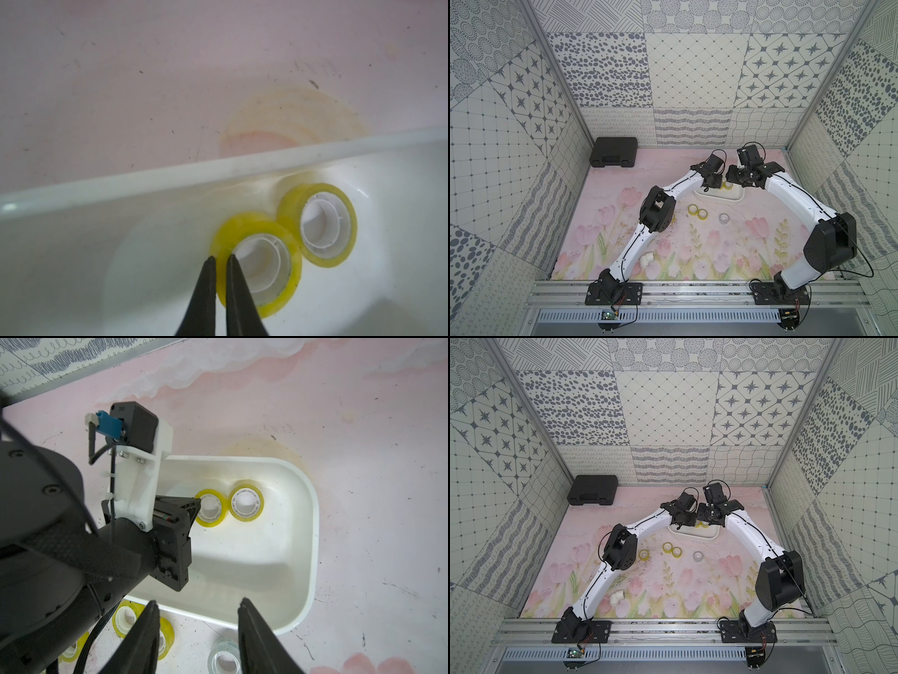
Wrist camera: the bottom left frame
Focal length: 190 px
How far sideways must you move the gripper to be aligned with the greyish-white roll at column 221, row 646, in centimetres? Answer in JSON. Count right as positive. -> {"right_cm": 3.2}
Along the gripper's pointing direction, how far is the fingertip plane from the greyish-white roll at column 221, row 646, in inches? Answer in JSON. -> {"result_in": 3.1}
